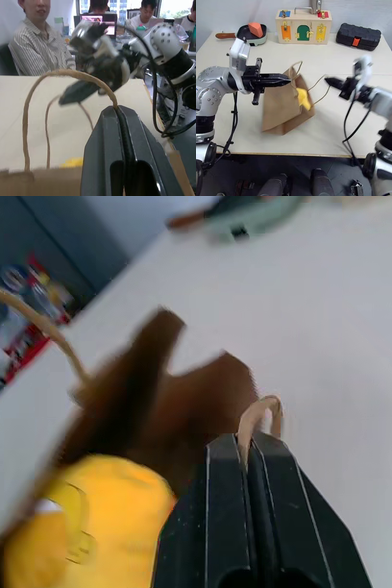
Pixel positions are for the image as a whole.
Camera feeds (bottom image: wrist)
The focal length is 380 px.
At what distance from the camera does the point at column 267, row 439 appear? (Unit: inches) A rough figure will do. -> It's about 3 in away.
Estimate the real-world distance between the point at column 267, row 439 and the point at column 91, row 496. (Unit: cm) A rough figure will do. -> Estimated: 12 cm.
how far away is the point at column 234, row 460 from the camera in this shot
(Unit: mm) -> Approximately 78 mm.
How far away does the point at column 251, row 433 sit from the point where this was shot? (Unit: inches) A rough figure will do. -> Close to 4 in.
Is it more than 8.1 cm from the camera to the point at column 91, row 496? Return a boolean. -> true
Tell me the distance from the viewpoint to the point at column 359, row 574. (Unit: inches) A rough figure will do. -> Approximately 2 in.
